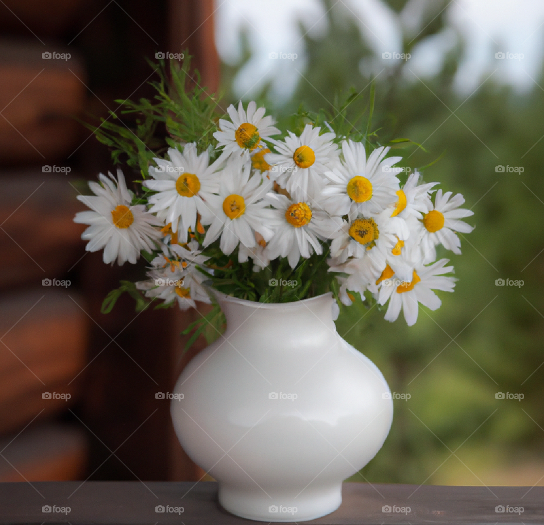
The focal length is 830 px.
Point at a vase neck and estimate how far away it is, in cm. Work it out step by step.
Pixel: (280, 317)
Edges: (225, 316), (332, 317)
Size in pixels = √((332 - 225)² + (317 - 316)²) = 107 px
True size ≈ 6.2 cm
Distance from the camera = focal length · true size / size in pixels = 830 · 6.2 / 107 = 48.1 cm
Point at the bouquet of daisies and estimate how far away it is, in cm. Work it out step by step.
Pixel: (270, 212)
Edges: (91, 183), (459, 243)
Size in pixels = √((459 - 91)² + (243 - 183)²) = 373 px
True size ≈ 20.8 cm
Distance from the camera = focal length · true size / size in pixels = 830 · 20.8 / 373 = 46.3 cm
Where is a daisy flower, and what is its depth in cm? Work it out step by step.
Pixel: (239, 207)
Edges: (232, 252), (246, 156)
Size in pixels = √((246 - 232)² + (252 - 156)²) = 97 px
True size ≈ 5.3 cm
Distance from the camera = focal length · true size / size in pixels = 830 · 5.3 / 97 = 45.4 cm
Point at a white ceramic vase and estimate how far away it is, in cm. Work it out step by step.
Pixel: (281, 409)
Edges: (276, 304), (286, 520)
Size in pixels = √((286 - 276)² + (520 - 304)²) = 216 px
True size ≈ 12.4 cm
Distance from the camera = focal length · true size / size in pixels = 830 · 12.4 / 216 = 47.6 cm
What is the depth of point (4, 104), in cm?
60.9
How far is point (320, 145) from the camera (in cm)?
45.4
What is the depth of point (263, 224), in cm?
44.7
